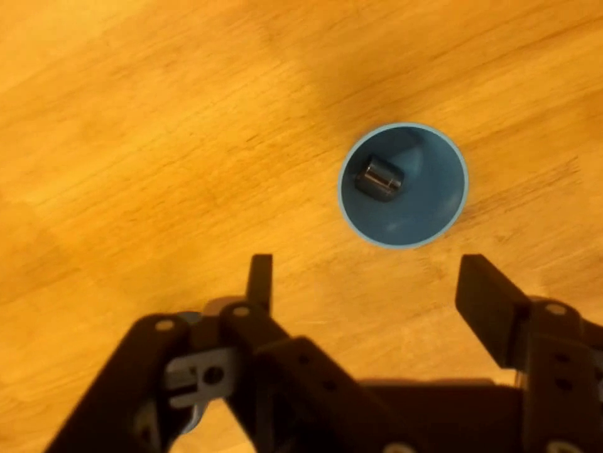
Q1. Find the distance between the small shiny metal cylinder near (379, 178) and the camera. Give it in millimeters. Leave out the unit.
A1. 336

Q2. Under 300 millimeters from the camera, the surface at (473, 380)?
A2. No

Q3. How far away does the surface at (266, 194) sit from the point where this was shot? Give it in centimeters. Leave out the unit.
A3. 37.6

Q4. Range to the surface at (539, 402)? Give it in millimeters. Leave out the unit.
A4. 82

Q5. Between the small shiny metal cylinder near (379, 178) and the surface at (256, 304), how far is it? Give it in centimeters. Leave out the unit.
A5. 22.9

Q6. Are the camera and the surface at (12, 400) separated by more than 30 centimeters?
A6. Yes

